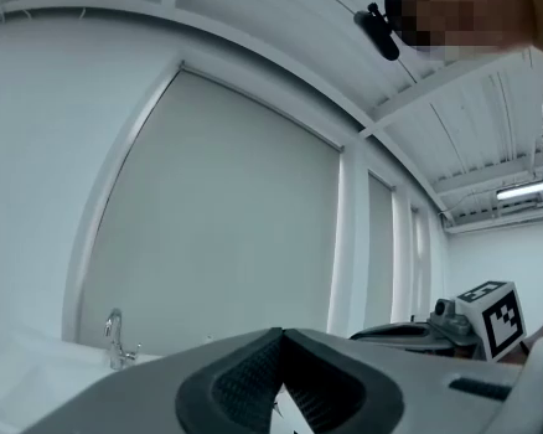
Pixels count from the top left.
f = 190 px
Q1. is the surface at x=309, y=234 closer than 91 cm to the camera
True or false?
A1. False.

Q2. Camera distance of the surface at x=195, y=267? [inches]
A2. 37.4 in.

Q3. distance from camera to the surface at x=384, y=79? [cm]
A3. 138.1 cm.

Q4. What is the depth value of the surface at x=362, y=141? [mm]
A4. 1864 mm.

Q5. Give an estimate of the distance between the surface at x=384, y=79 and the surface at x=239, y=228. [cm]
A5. 184.9 cm.

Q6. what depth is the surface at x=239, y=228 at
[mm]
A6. 1141 mm.

